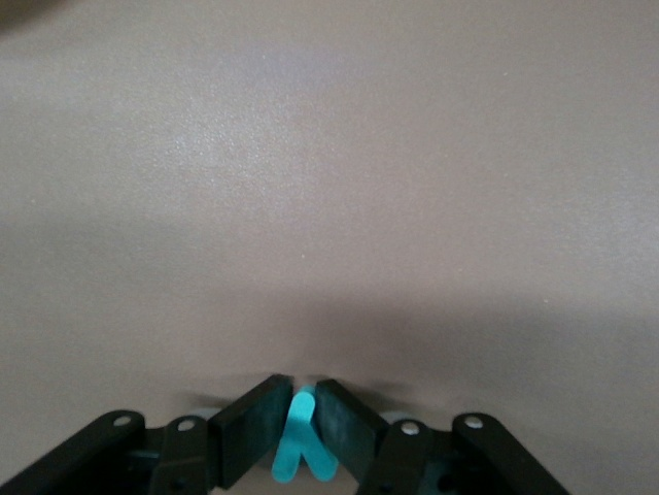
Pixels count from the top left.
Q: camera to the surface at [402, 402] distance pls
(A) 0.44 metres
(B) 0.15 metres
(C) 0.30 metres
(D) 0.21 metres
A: (B)
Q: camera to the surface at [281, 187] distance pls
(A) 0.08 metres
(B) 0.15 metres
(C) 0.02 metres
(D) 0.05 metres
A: (B)
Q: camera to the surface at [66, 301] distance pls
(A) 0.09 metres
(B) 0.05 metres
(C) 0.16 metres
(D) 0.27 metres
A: (C)
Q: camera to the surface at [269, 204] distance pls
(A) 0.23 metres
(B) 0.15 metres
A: (B)
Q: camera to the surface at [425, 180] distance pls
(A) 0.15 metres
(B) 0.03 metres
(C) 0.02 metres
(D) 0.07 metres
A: (A)
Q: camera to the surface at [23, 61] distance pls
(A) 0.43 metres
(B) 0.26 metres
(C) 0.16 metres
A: (C)
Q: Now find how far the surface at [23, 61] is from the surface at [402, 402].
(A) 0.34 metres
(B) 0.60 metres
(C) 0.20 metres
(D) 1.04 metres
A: (C)
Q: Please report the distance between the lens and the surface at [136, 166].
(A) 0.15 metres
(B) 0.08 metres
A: (A)
